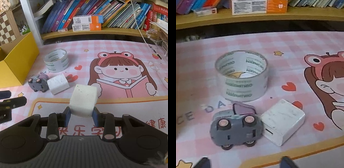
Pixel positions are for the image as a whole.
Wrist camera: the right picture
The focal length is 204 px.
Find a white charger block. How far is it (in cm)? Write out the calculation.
Position in the image: (282, 125)
Edges: (264, 136), (295, 106)
Span in the image = sqrt((295 - 264)**2 + (136 - 106)**2) = 43 px
Real span ~ 5.7 cm
Depth = focal length * real span / span in the image = 204 * 5.7 / 43 = 27.0 cm
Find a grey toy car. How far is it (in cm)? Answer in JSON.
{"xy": [236, 130], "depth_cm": 23.4}
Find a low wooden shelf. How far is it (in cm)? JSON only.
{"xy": [260, 15], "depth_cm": 47.2}
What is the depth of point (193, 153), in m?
0.247
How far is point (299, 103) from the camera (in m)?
0.309
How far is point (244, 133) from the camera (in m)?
0.239
